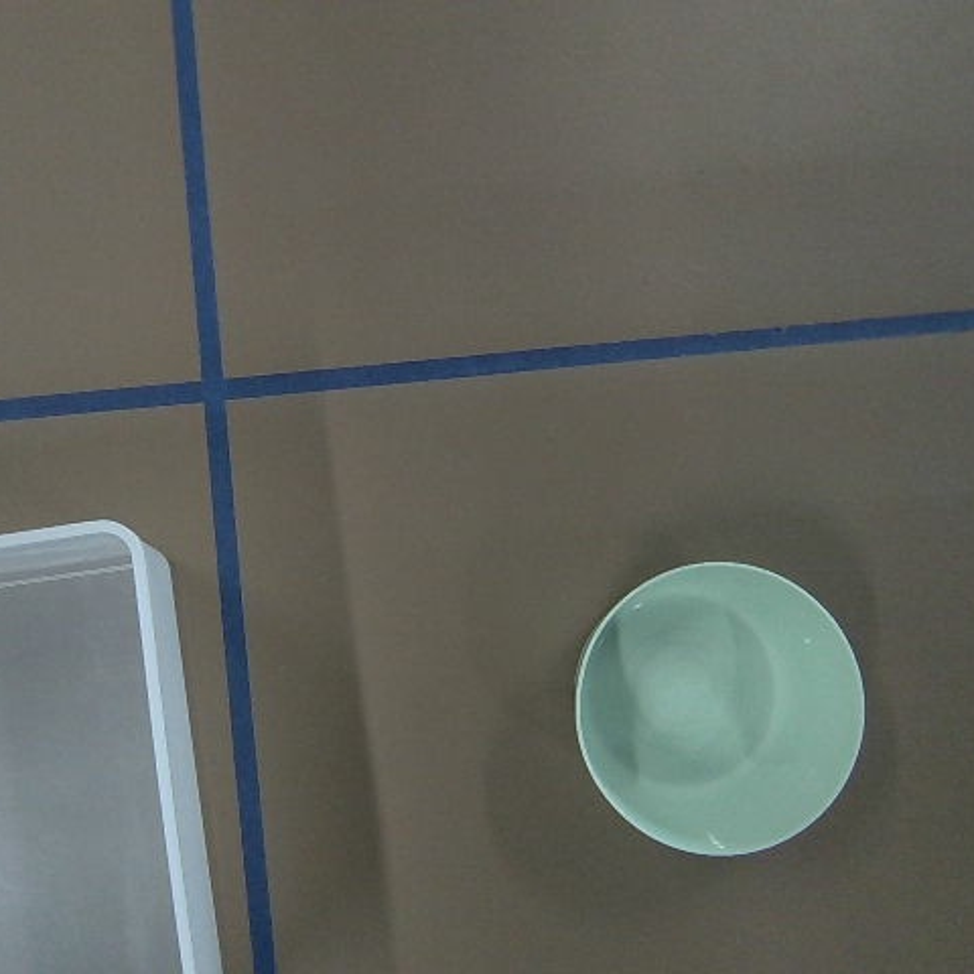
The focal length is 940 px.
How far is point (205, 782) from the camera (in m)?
0.422
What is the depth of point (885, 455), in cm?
43.7
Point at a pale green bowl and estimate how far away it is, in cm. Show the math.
Position in the image: (719, 678)
Edges: (720, 563), (720, 855)
Size in pixels = 855 - 563 = 292 px
Physical size ≈ 12.1 cm
Depth = focal length × physical size / size in pixels = 940 × 12.1 / 292 = 39.0 cm
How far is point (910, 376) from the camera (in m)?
0.439
